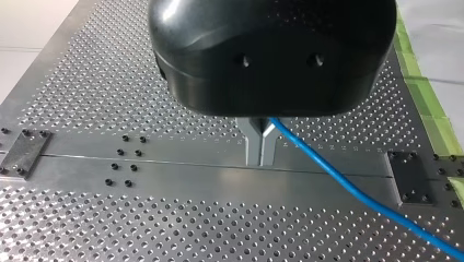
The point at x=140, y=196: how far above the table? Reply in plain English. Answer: It's 0.0 cm up.
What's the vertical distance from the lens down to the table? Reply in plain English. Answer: It's 43.7 cm up.
